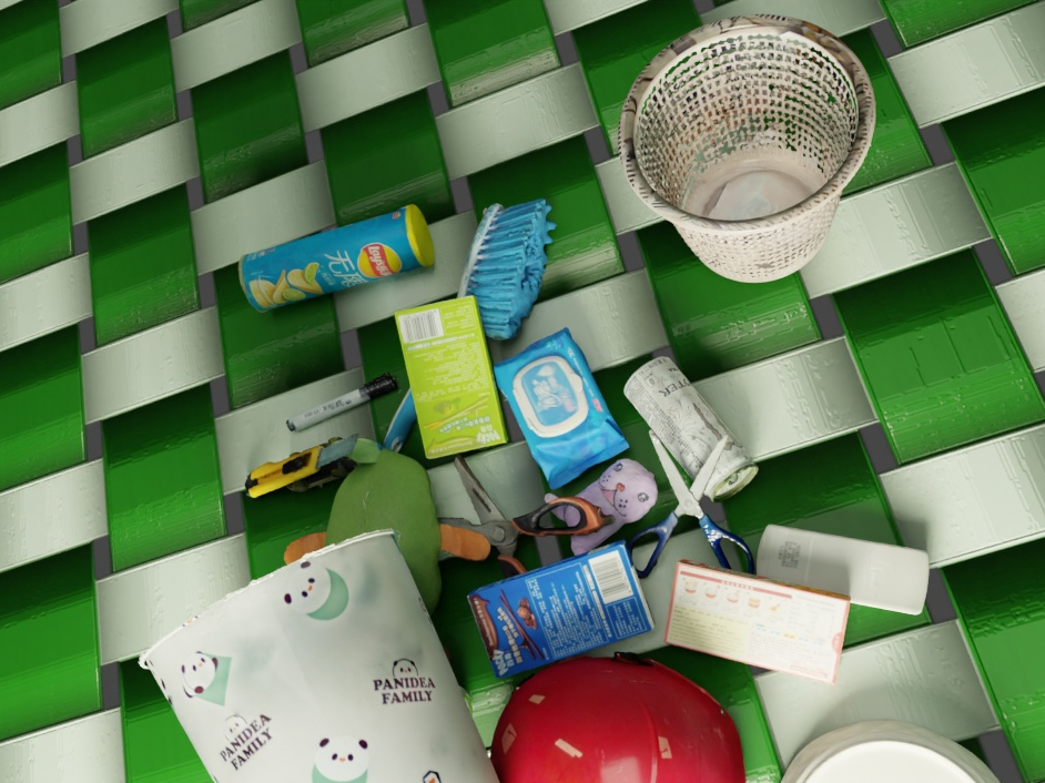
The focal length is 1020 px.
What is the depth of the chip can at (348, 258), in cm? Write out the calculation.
Edge pixels: (243, 289), (429, 232)
True span across the line of sight ≈ 22.1 cm
Span in pixels = √((429 - 243)² + (289 - 232)²) = 195 px
Distance from the camera = focal length · true span / span in pixels = 1020 · 22.1 / 195 = 115.6 cm
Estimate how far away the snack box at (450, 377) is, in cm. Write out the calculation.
Edge pixels: (432, 302), (467, 452)
True span across the line of sight ≈ 15.9 cm
Span in pixels = √((467 - 432)² + (452 - 302)²) = 154 px
Distance from the camera = focal length · true span / span in pixels = 1020 · 15.9 / 154 = 105.3 cm
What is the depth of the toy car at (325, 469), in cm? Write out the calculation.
Edge pixels: (286, 488), (358, 437)
True span across the line of sight ≈ 9.4 cm
Span in pixels = √((358 - 286)² + (488 - 437)²) = 88 px
Distance from the camera = focal length · true span / span in pixels = 1020 · 9.4 / 88 = 109.0 cm
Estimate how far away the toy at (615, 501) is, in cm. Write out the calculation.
Edge pixels: (570, 543), (654, 475)
True span across the line of sight ≈ 10.5 cm
Span in pixels = √((654 - 570)² + (543 - 475)²) = 108 px
Distance from the camera = focal length · true span / span in pixels = 1020 · 10.5 / 108 = 99.2 cm
